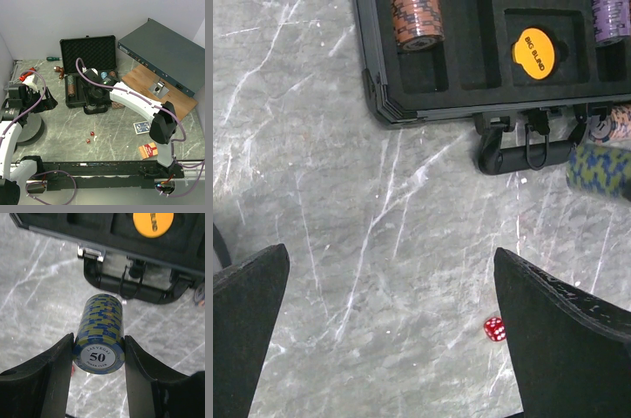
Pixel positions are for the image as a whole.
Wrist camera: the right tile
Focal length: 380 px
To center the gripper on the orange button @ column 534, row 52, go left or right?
right
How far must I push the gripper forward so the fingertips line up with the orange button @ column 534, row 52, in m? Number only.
0.261
